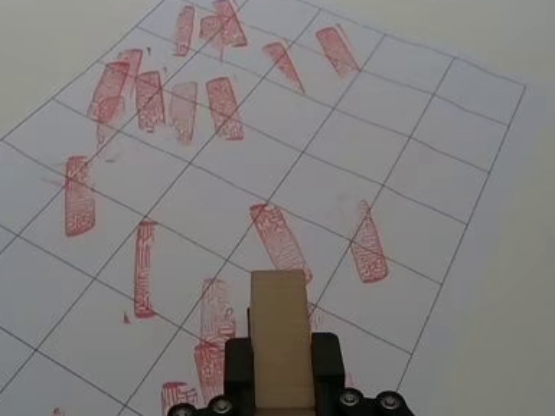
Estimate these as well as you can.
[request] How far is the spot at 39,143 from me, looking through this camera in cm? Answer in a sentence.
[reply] Seen from the camera, the spot at 39,143 lies at a depth of 25.8 centimetres.
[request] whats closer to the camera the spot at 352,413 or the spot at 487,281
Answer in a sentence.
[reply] Of the spot at 352,413 and the spot at 487,281, the shallower in depth is the spot at 352,413.
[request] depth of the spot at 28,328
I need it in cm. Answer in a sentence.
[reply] From where the picture was taken, the spot at 28,328 is about 21.0 centimetres away.
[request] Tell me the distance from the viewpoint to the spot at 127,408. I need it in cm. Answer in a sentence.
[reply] The z-distance from the camera to the spot at 127,408 is 19.6 centimetres.
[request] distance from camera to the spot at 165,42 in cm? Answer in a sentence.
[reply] The z-distance from the camera to the spot at 165,42 is 29.6 centimetres.
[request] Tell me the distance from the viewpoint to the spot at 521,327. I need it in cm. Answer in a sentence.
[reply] From the lens, the spot at 521,327 is about 22.1 centimetres away.
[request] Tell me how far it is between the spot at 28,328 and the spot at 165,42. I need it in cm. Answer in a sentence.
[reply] The 3D distance between the spot at 28,328 and the spot at 165,42 comes to 16.1 centimetres.
